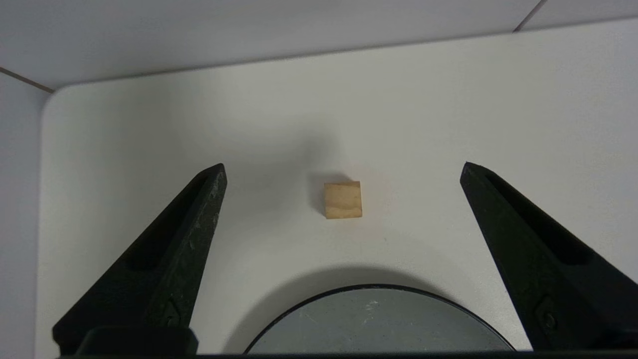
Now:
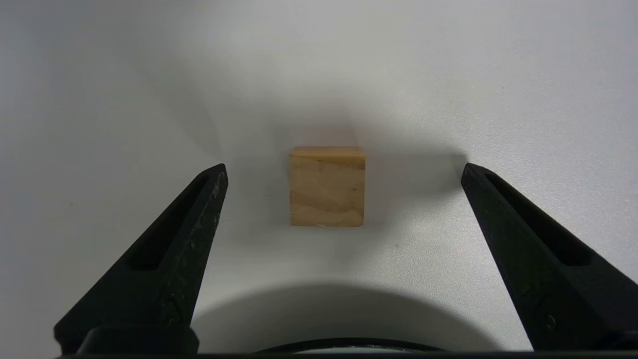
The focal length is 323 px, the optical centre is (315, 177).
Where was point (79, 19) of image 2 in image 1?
[221, 138]
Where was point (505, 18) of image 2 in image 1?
[419, 126]
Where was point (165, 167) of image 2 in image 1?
[256, 207]
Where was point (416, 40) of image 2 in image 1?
[380, 137]
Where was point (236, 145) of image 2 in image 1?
[294, 193]
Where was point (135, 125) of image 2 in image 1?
[242, 186]
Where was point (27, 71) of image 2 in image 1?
[192, 163]
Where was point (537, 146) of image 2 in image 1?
[450, 183]
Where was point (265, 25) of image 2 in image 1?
[309, 136]
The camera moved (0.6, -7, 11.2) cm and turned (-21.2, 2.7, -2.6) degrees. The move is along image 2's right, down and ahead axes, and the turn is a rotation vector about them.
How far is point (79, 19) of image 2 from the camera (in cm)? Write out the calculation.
In image 1: (221, 138)
Lens distortion: small
Without the rotation = (221, 138) rotated by (21.2, -2.7, 2.6) degrees = (196, -3)
Parallax in x = 196 − 79 = 117 px
Pixels from centre = 196 − 315 = -119 px
Depth = (focal length × move right − pixels from centre × move ahead) / parallax = (323 × 0.6 − (-119) × 11.2) / 117 = (193.8 − (-1332.8)) / 117 = 1526.6 / 117 = 13.0 cm
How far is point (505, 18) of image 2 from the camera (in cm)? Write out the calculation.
In image 1: (419, 126)
Lens distortion: small
Without the rotation = (419, 126) rotated by (21.2, -2.7, 2.6) degrees = (421, -3)
Parallax in x = 421 − 505 = -84 px
Pixels from centre = 421 − 315 = 106 px
Depth = (focal length × move right − pixels from centre × move ahead) / parallax = (323 × 0.6 − 106 × 11.2) / (-84) = (193.8 − 1187.2) / (-84) = -993.4 / (-84) = 11.8 cm
